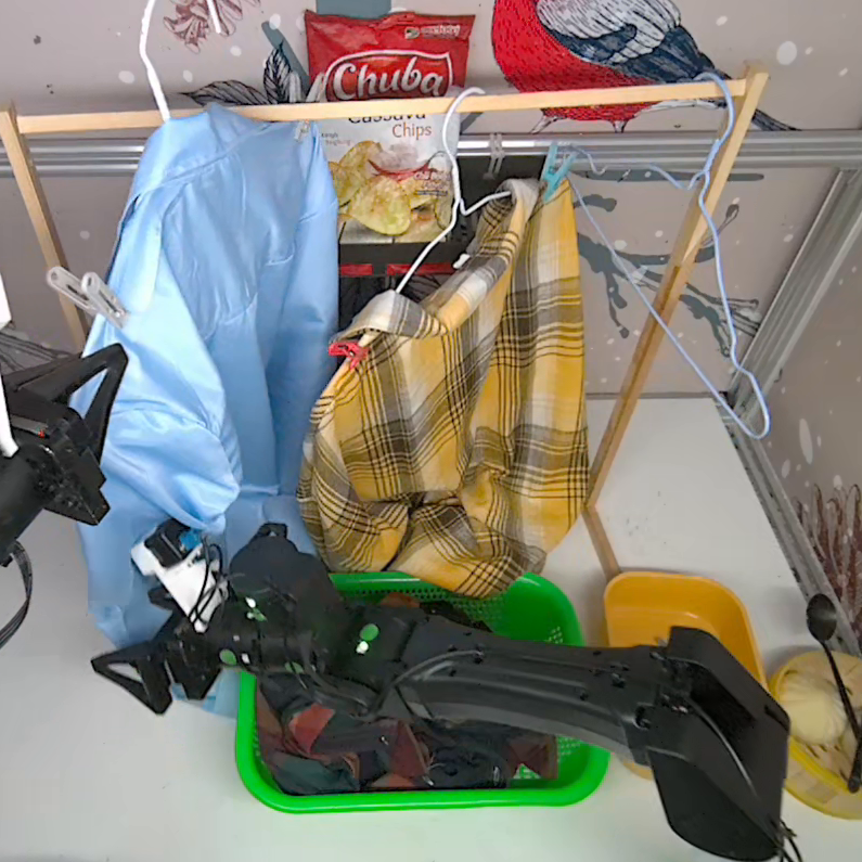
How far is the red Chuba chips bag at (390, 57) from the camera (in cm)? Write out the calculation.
Edges: (306, 57), (473, 57)
Real size: about 18.4 cm
Size in pixels = 473 - 306 = 167 px
Focal length: about 790 px
Distance = focal length * real size / size in pixels = 790 * 18.4 / 167 = 87.0 cm
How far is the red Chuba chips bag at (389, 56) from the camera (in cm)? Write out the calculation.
Edges: (389, 10), (389, 102)
Real size: about 10.1 cm
Size in pixels = 102 - 10 = 92 px
Distance = focal length * real size / size in pixels = 790 * 10.1 / 92 = 86.7 cm
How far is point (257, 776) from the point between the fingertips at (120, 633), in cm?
20.5
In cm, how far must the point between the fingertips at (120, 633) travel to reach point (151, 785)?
23.6
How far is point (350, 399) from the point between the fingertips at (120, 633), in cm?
30.4
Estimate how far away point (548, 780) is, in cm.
86.0
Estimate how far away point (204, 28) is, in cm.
87.5
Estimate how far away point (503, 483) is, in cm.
103.5
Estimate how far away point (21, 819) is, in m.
0.965
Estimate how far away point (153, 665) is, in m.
0.640
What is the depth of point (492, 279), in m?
0.732
